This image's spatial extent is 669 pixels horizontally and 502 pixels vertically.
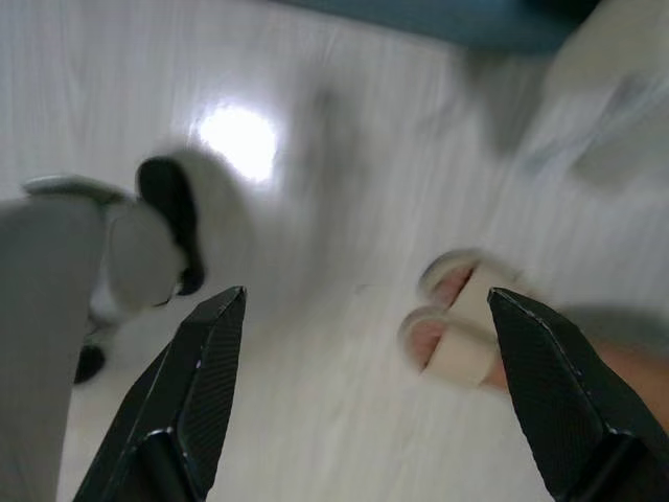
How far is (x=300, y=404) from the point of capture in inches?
25.80

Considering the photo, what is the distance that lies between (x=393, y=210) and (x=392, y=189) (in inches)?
1.13

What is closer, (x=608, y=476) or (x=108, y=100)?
(x=608, y=476)

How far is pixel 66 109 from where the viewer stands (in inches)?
20.65

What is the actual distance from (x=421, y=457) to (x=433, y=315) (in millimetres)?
268

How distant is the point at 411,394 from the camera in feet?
2.15

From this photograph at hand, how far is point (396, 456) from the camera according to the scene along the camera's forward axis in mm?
684

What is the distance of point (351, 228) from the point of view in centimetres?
58.8

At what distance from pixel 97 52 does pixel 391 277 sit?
0.47 m

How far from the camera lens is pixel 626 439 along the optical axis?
65mm

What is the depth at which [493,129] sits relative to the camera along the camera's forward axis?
0.55 m

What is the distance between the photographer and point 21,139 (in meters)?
0.53

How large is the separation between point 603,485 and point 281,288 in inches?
21.68

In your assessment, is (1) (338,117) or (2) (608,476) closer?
(2) (608,476)

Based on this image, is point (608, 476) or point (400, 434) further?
point (400, 434)

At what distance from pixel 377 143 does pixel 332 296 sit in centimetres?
22.4

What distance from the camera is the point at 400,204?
1.902 feet

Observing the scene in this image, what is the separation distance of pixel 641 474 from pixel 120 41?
2.012ft

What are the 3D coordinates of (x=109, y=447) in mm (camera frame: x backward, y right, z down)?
(-67, -36, 32)

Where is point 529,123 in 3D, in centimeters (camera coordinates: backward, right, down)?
(-54.7, 25.6, -16.2)

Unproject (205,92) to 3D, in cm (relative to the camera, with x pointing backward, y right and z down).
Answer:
(-53.5, -16.3, -19.8)
